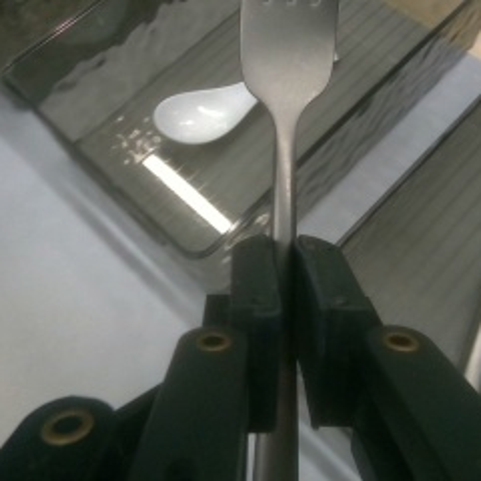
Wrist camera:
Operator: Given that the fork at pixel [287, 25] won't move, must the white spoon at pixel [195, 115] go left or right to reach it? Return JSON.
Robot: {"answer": "right"}
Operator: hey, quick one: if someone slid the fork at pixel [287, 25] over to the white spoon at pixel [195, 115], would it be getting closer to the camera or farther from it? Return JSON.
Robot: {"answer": "farther"}
